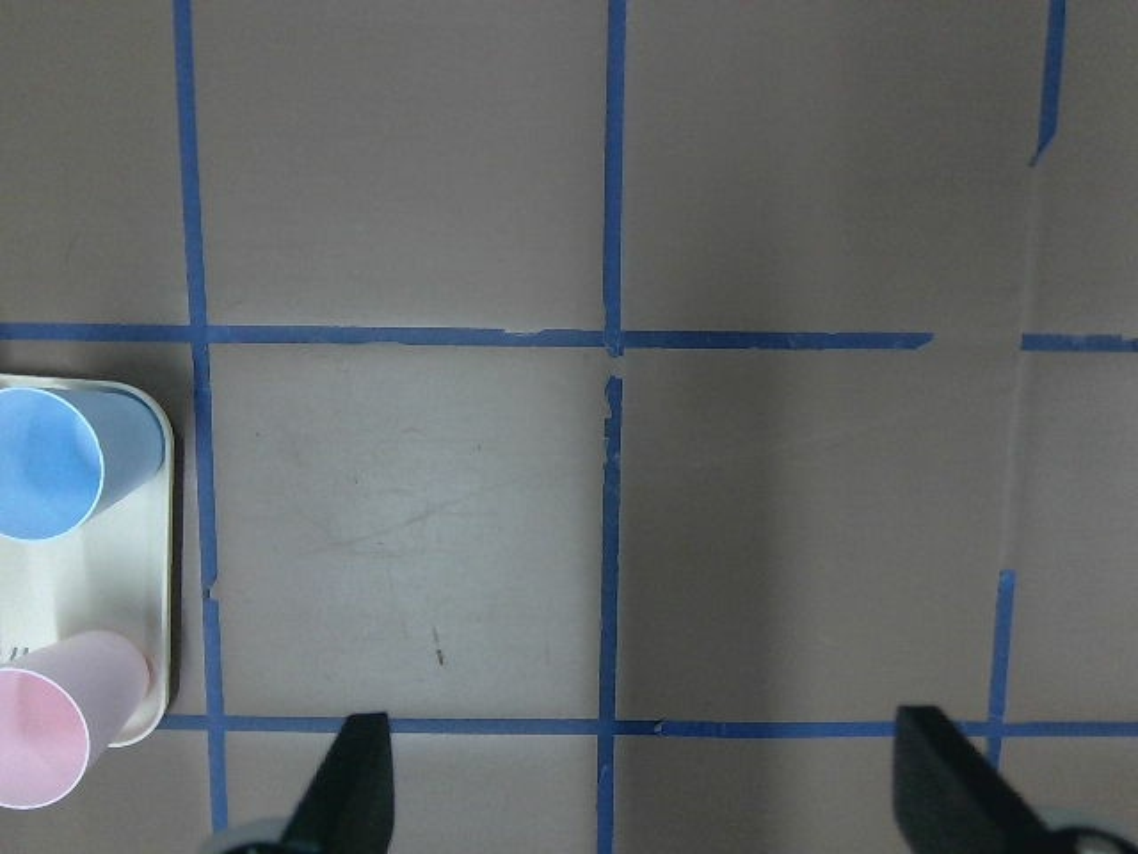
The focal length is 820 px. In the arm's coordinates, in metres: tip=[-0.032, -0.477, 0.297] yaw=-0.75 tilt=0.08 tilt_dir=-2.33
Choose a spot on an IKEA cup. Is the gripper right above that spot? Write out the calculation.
IKEA cup: at (48, 452)
Spot straight below the gripper: (596, 431)
Gap right in the picture ≈ -0.295 m
Gap up in the picture ≈ -0.005 m
Picture right, in the arm's axes = (cos(yaw), sin(yaw)) = (cos(-0.75), sin(-0.75)) = (0.732, -0.682)
Picture up, in the arm's axes = (-sin(yaw), cos(yaw)) = (0.682, 0.732)
Move = gap right × picture right + gap up × picture up = -0.295 × (0.732, -0.682) + (-0.005) × (0.682, 0.732) = (-0.219, 0.198) m
New position = tip + move = (-0.032, -0.477) + (-0.219, 0.198) = (-0.251, -0.279) m
Length of the move = √((-0.219)² + 0.198²) = 0.295 m
Lined up (within 0.02 m)? 0.295 ≥ 0.02, so no
